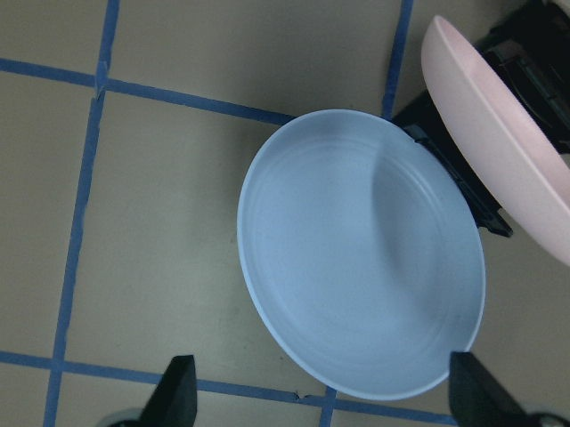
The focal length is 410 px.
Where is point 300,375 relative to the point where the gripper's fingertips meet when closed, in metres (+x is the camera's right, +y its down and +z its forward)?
(-0.001, 0.087, 0.210)

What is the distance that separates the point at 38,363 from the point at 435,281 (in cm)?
33.7

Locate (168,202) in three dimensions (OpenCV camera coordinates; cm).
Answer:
(-10.0, -1.1, 34.9)

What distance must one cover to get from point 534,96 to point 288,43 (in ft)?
0.669

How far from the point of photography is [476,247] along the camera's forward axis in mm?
313

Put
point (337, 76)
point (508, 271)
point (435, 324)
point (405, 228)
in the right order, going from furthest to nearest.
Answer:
point (508, 271) → point (337, 76) → point (405, 228) → point (435, 324)

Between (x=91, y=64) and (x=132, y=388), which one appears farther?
(x=132, y=388)

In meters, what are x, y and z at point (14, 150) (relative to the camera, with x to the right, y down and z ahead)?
(-0.223, -0.053, 0.336)

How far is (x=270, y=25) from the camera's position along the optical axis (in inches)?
13.58

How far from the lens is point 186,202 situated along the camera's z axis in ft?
1.148

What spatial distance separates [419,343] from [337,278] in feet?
0.241

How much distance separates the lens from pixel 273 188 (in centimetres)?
28.9

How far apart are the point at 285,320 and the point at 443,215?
0.146 m

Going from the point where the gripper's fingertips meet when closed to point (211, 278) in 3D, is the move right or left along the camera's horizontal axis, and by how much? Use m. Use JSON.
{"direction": "left", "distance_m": 0.078}

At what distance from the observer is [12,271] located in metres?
0.343

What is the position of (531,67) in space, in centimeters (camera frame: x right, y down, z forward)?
(18.6, -11.3, 31.4)

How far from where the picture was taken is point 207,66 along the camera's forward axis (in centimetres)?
34.3

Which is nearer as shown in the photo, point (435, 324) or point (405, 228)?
point (435, 324)

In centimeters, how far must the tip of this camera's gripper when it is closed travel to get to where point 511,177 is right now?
12.7

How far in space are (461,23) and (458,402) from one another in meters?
0.331

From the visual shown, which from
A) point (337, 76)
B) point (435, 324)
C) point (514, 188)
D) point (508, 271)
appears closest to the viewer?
point (514, 188)

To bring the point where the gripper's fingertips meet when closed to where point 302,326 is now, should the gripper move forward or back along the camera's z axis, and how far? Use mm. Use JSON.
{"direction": "forward", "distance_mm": 127}

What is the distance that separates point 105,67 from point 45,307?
0.207m

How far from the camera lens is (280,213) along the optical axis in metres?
0.295

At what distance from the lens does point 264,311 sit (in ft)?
0.838

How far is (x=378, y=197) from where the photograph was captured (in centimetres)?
32.6

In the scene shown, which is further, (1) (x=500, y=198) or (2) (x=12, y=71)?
(2) (x=12, y=71)
